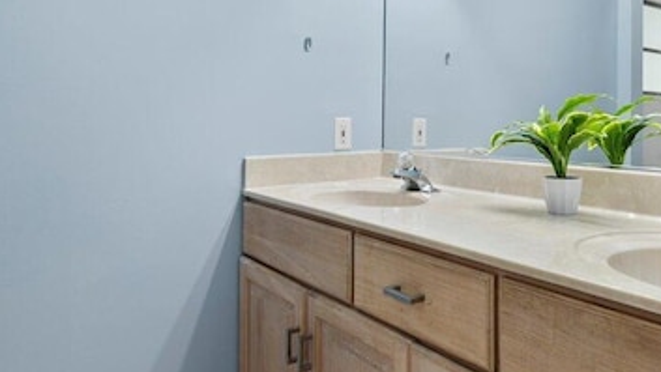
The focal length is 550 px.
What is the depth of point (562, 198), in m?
1.222
